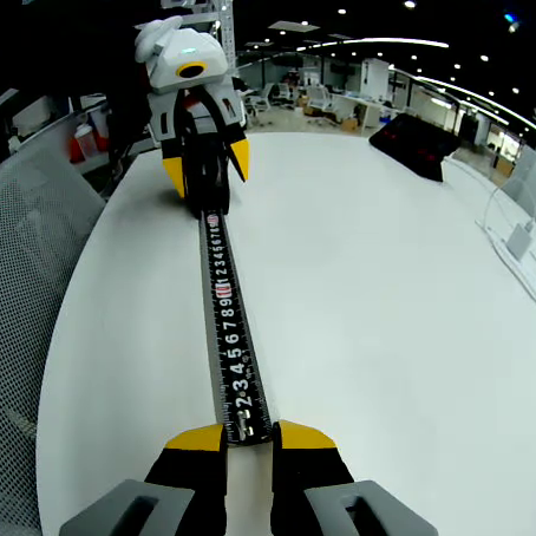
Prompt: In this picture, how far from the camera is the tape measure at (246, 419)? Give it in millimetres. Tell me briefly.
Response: The z-distance from the camera to the tape measure at (246, 419) is 117 millimetres.

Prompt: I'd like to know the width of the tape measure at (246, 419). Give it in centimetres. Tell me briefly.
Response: To fit around the tape measure at (246, 419), the fingers should spread 2.7 centimetres.

